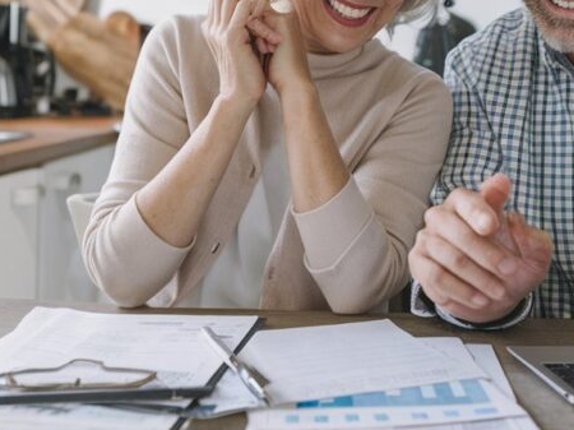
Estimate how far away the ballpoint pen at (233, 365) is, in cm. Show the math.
Edges: (203, 326), (271, 404)
Actual span across the view ≈ 8.6 cm
Span in the image = √((271 − 203)² + (404 − 326)²) = 103 px
Focal length ≈ 1080 px
Distance from the camera = focal length × actual span ÷ span in the image = 1080 × 8.6 ÷ 103 = 90.2 cm
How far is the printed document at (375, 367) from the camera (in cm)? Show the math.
Edges: (250, 367), (461, 340)
Actual span across the view ≈ 18.8 cm
Span in the image = √((461 − 250)² + (367 − 340)²) = 213 px
Distance from the camera = focal length × actual span ÷ span in the image = 1080 × 18.8 ÷ 213 = 95.3 cm
